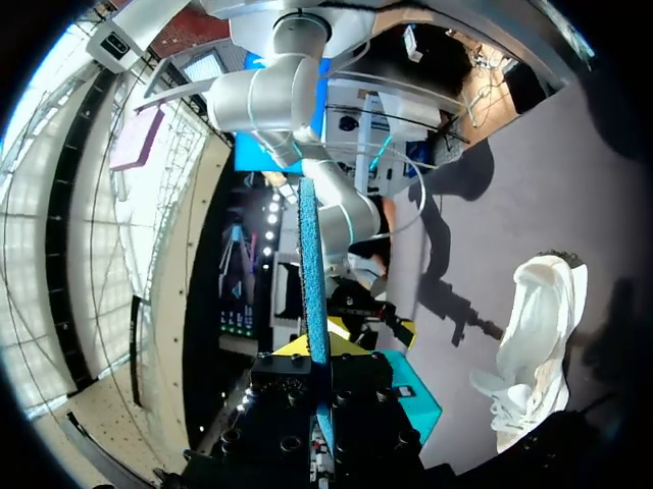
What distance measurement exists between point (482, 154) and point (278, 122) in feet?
1.409

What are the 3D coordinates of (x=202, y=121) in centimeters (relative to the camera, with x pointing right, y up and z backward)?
(-292.9, 307.6, -390.3)

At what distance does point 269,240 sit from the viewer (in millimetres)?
5812

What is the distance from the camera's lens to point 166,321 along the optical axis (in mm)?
4300

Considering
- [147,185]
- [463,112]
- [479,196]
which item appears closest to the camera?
[479,196]

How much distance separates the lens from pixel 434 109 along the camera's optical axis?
143.7 centimetres

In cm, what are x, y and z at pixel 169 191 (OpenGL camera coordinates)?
(-395.2, 150.0, -433.9)

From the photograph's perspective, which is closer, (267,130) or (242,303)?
(267,130)

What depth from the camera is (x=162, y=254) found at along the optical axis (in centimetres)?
450.7

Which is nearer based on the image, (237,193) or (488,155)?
(488,155)

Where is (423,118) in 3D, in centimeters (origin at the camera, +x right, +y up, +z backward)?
(86.3, 113.9, -147.9)

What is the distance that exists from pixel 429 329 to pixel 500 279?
0.304m

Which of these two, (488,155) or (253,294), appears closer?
(488,155)

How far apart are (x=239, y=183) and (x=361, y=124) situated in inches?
179.15

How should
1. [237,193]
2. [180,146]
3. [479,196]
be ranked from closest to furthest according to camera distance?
[479,196] → [180,146] → [237,193]

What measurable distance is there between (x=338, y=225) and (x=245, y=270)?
5688 millimetres

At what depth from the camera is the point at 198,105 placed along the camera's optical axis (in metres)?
3.224

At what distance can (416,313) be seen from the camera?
0.643 m

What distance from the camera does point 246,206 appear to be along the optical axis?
19.095 ft

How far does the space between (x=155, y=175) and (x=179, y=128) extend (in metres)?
1.223

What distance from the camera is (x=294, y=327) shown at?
567.2 cm

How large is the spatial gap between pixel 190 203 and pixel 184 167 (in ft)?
3.258

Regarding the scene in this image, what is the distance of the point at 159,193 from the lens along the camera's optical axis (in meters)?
4.075
